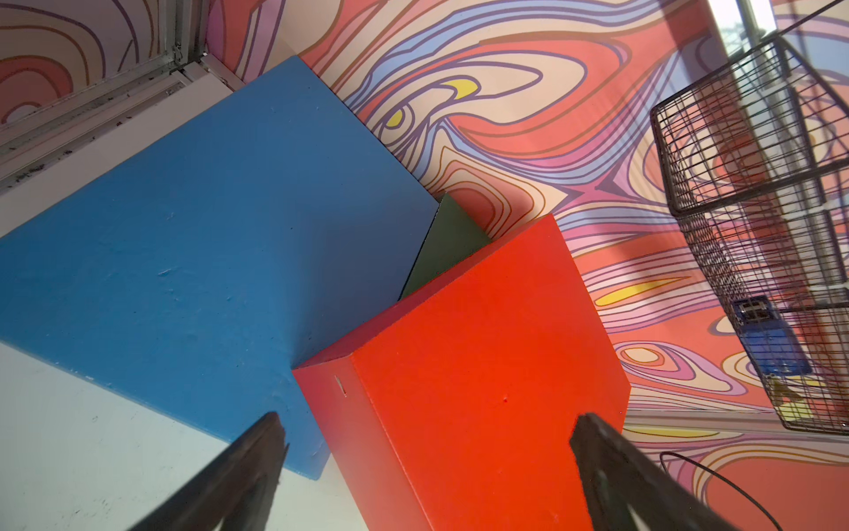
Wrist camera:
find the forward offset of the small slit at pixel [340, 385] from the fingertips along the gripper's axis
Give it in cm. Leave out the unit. 7.4
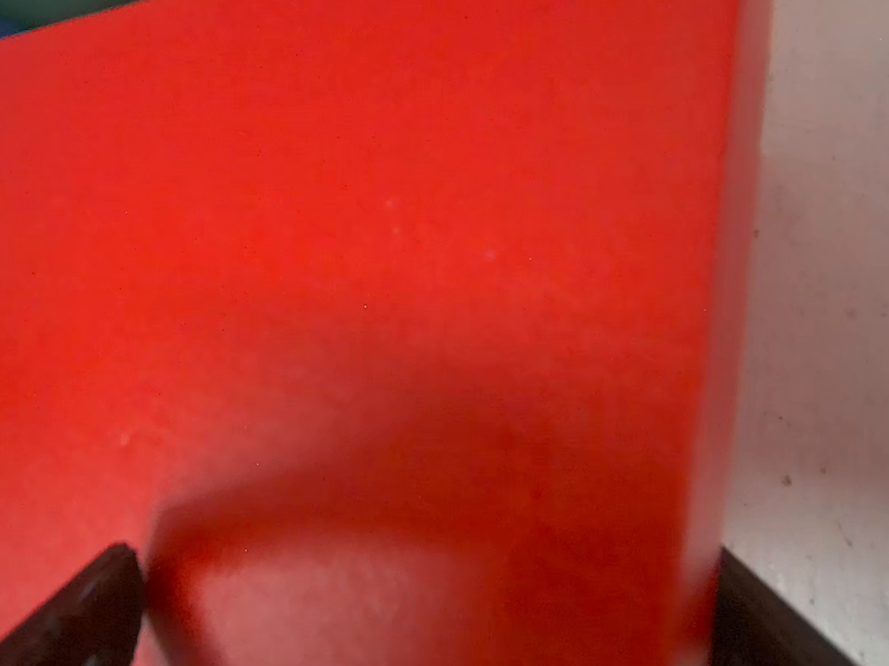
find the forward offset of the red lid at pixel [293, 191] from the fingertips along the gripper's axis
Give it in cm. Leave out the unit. 2.3
